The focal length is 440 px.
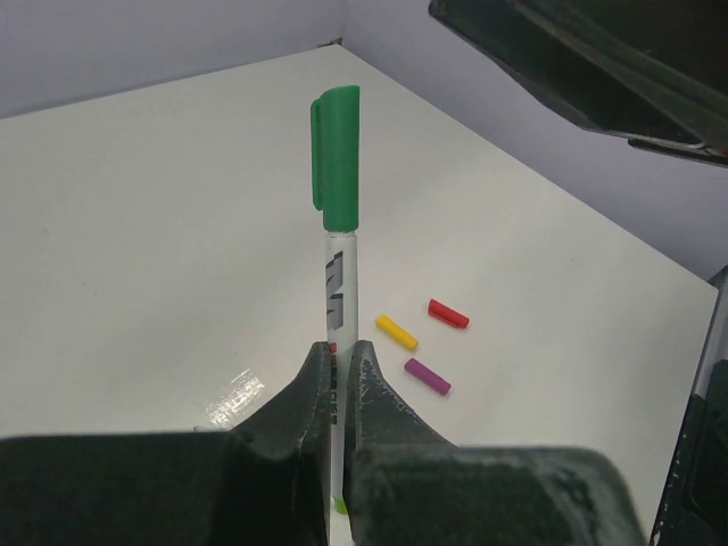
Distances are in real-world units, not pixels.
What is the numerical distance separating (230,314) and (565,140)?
54.6 cm

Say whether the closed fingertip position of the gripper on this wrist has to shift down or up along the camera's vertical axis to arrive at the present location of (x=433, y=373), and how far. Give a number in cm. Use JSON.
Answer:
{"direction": "down", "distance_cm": 5.7}

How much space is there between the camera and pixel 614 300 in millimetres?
512

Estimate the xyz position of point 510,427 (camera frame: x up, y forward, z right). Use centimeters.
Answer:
(-12.6, 36.8, 11.8)

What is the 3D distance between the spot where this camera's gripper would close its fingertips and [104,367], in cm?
25.3

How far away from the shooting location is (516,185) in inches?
24.46

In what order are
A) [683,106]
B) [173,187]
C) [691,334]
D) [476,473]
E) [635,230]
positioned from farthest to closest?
[635,230], [691,334], [173,187], [683,106], [476,473]

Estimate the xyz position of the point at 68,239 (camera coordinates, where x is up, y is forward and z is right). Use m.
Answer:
(0.033, 0.380, -0.262)

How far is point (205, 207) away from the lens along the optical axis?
44.6 cm

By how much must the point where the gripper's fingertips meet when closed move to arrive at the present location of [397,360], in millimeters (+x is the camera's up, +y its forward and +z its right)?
(-47, 235, 32)

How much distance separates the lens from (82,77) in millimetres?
528

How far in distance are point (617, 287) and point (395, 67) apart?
522 mm

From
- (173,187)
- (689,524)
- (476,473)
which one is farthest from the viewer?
(173,187)

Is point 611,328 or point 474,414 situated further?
point 611,328

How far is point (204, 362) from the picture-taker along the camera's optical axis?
0.338 m

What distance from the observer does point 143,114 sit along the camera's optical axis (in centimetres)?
51.8

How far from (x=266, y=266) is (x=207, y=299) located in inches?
2.52

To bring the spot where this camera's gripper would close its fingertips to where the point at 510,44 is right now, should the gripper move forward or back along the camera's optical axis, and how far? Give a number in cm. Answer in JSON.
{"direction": "back", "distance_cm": 2.2}

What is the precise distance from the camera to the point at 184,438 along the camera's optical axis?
3.4cm

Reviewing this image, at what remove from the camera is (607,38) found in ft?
0.299

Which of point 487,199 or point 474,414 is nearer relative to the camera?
point 474,414

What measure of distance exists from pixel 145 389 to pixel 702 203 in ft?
2.235

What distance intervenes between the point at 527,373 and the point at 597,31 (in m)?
0.363

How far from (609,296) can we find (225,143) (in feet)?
1.592

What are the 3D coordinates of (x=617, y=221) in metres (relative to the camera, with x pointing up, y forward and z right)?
(0.083, 0.654, 0.369)

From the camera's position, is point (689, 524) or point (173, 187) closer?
point (689, 524)

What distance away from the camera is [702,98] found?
0.312 ft
